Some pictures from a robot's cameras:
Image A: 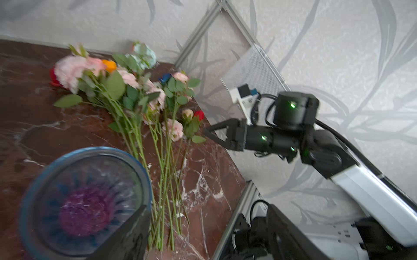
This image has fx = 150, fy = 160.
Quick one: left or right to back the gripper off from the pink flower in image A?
right
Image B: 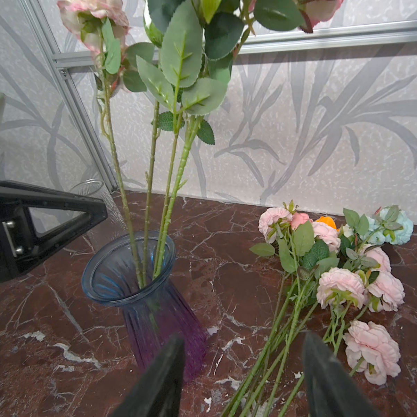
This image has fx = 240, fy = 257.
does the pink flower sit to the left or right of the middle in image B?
right
